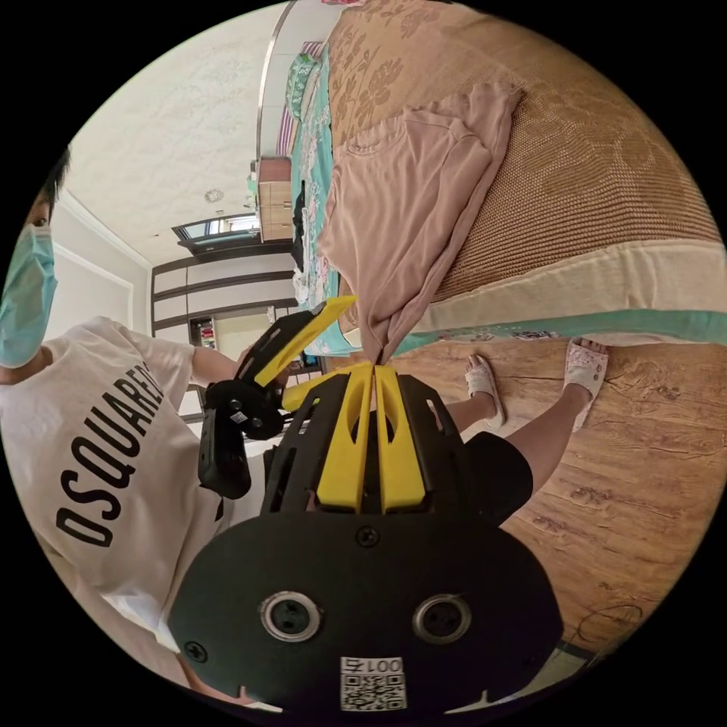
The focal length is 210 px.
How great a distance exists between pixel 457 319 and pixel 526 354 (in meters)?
0.676

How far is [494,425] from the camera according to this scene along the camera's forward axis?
0.827m

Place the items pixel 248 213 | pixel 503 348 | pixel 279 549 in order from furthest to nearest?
pixel 248 213 → pixel 503 348 → pixel 279 549

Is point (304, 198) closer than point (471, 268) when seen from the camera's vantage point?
No

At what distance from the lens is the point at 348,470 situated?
0.220ft

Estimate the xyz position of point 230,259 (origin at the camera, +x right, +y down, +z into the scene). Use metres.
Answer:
(-2.568, -2.111, 3.241)

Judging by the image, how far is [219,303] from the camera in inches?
130.49

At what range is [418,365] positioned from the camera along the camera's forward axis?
1.383 metres

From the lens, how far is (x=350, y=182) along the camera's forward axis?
377 millimetres

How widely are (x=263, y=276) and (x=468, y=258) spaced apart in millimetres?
4385

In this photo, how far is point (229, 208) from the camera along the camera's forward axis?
7.069ft

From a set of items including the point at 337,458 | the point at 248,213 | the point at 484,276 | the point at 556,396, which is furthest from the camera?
the point at 248,213

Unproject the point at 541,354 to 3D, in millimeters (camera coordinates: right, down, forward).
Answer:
(635, -61, 611)

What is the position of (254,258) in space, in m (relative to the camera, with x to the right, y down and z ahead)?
(-2.174, -2.176, 3.475)

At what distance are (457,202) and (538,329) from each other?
14.9 cm

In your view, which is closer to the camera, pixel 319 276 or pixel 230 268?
pixel 319 276

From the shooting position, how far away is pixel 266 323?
4.006 m

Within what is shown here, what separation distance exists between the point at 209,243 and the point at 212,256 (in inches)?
12.88

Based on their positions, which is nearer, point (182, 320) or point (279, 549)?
point (279, 549)

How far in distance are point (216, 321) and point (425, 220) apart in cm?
447.4

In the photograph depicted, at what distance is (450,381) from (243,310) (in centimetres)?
396.1

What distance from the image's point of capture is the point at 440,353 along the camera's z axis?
1.162 metres

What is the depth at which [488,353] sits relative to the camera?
0.855 m
